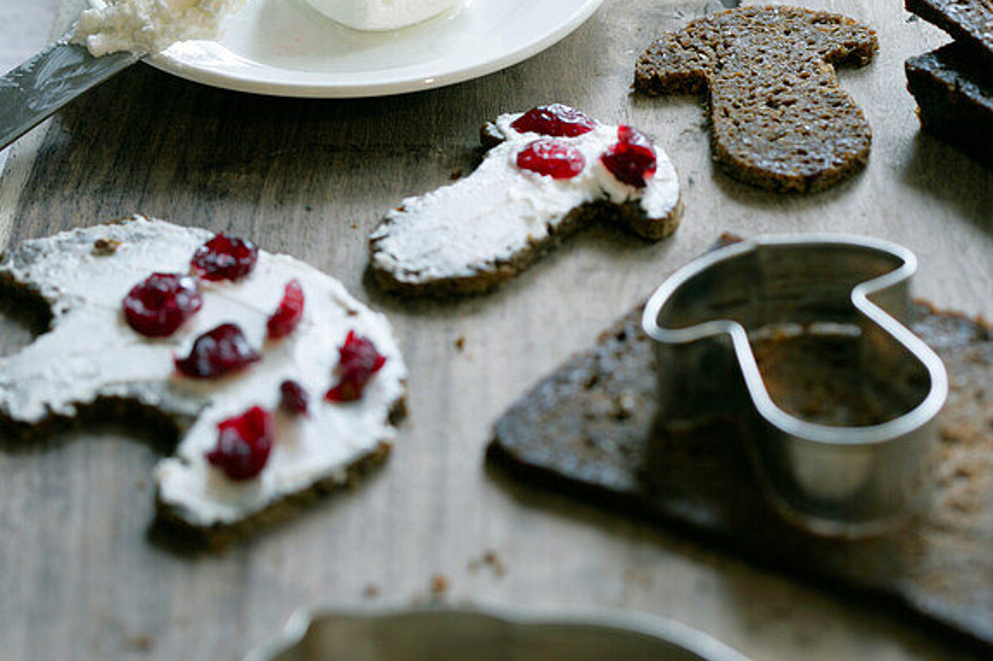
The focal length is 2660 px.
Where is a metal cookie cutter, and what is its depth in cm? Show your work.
Pixel: (833, 318)
Edges: (705, 256), (917, 508)
Apparent span = √((917 - 705)² + (508 - 256)²) = 329 px
True span ≈ 4.9 cm
Distance from the camera = focal length · true span / apparent span = 2660 · 4.9 / 329 = 39.6 cm
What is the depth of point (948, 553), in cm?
37.4
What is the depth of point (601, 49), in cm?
47.9
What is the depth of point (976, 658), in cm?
36.5
